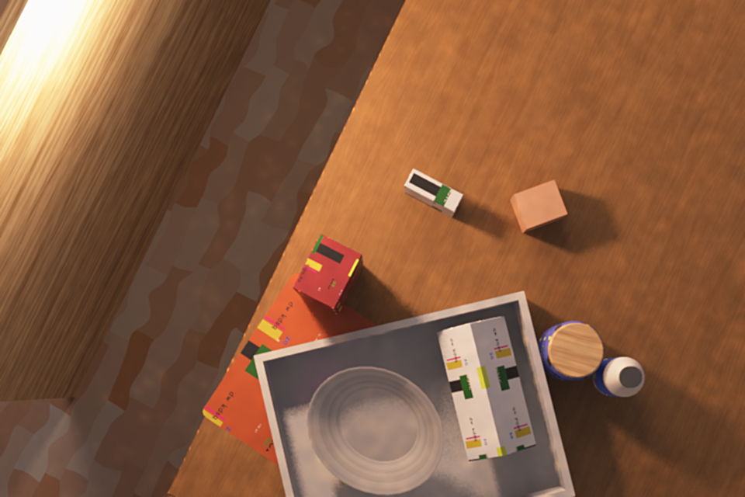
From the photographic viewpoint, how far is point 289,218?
281.1cm

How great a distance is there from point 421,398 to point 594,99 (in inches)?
21.29

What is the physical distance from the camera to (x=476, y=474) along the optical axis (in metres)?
2.026

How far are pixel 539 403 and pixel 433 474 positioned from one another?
0.188 m

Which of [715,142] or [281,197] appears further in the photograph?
[281,197]

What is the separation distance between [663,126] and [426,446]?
60.5 cm

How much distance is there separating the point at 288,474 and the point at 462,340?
313 mm

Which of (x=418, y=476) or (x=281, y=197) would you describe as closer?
(x=418, y=476)

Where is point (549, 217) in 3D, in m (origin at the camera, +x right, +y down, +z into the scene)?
(0.258, -0.046, 2.004)

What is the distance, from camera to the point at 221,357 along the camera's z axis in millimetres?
2785

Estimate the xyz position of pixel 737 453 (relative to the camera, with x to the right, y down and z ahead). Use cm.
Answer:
(54.0, 30.3, 203.0)

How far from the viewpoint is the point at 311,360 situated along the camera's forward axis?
6.704 ft

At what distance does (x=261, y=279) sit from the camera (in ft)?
9.186

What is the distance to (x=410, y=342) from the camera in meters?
2.045

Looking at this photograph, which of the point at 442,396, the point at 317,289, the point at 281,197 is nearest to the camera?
the point at 317,289

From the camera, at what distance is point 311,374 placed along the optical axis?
2.042 meters

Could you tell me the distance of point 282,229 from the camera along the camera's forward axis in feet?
9.217
